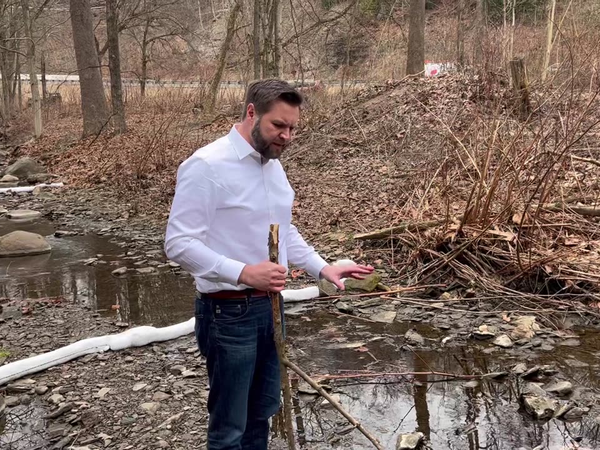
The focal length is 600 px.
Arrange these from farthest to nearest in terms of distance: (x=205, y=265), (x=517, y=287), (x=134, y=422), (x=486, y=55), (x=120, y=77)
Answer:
(x=120, y=77)
(x=486, y=55)
(x=517, y=287)
(x=134, y=422)
(x=205, y=265)

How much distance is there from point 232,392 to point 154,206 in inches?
331

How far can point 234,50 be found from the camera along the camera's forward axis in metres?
23.3

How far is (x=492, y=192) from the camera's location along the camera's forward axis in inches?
235

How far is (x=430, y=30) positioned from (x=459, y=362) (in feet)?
81.1

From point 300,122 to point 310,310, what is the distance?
25.5 feet

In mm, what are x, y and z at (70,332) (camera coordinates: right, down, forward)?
(-2106, 982, 5512)

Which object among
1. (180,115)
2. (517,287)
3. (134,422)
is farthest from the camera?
(180,115)

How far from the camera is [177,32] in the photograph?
2142cm

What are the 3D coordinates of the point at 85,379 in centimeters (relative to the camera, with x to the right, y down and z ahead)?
(-161, 115, 450)

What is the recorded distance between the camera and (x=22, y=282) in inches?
279

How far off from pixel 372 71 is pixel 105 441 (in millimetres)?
17599

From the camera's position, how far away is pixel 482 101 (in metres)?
10.4

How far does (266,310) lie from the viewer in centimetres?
244

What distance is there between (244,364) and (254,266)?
17.4 inches

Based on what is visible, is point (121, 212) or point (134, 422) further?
point (121, 212)

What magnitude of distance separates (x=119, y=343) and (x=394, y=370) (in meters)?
2.27

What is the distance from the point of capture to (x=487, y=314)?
5570 millimetres

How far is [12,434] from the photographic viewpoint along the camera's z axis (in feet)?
12.5

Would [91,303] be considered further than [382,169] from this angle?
No

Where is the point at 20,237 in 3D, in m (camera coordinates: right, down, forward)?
(-3.89, 0.17, 8.37)

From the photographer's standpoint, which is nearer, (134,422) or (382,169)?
(134,422)

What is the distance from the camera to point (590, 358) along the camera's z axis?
4.70 meters
